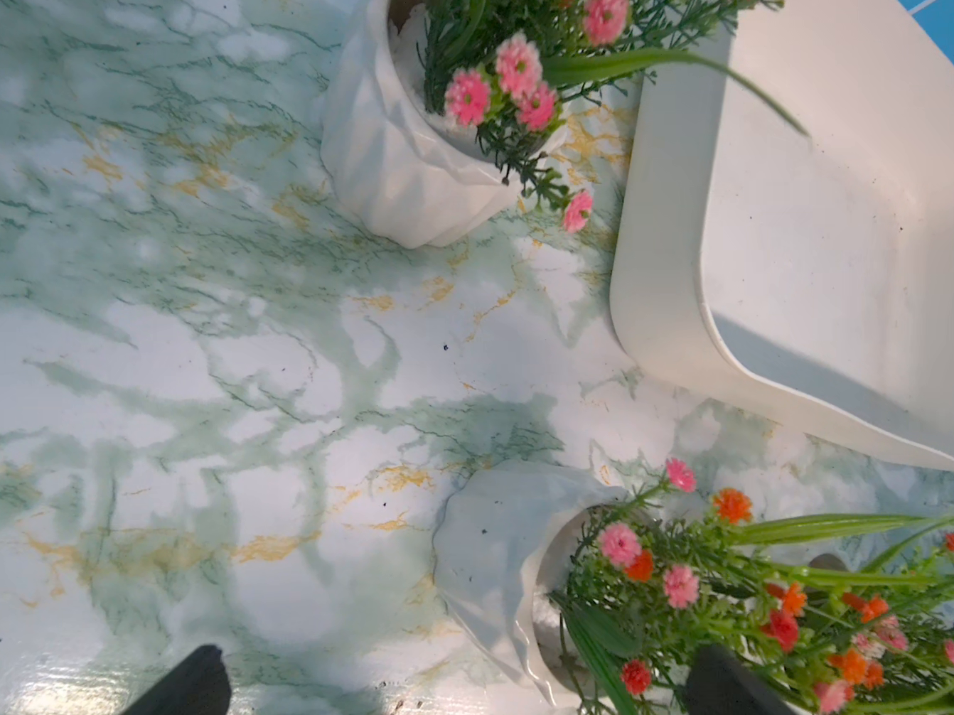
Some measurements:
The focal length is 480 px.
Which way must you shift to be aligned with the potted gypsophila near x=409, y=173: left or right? The potted gypsophila near x=409, y=173? left.
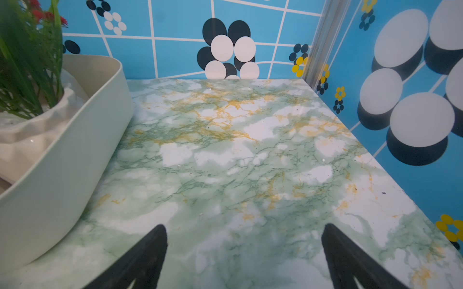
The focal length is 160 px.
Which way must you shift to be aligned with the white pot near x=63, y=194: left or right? The white pot near x=63, y=194? left.
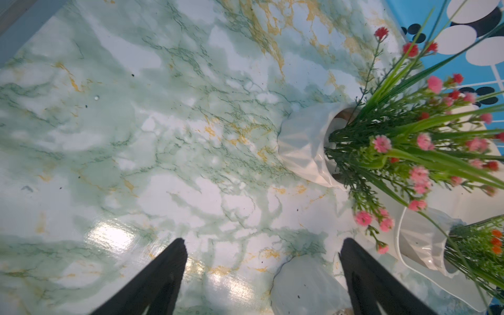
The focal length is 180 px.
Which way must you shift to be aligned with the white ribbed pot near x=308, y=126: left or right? The white ribbed pot near x=308, y=126? right.
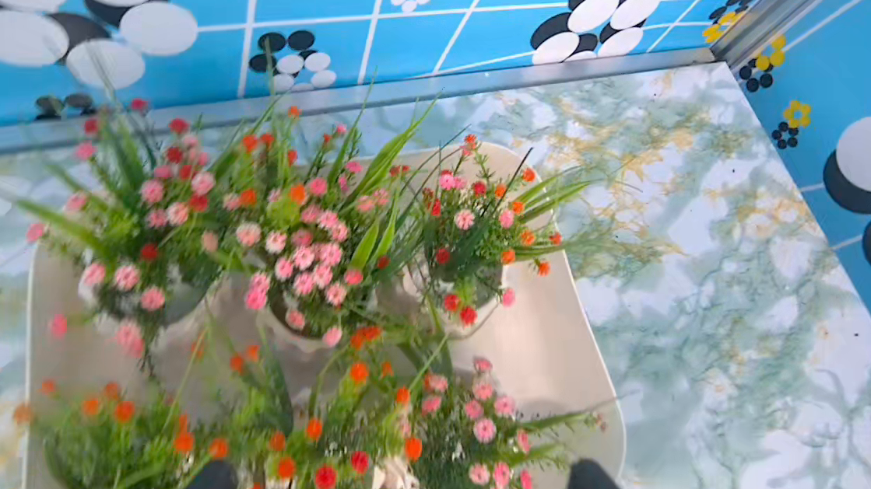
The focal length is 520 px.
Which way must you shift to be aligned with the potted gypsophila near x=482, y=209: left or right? The potted gypsophila near x=482, y=209? right.
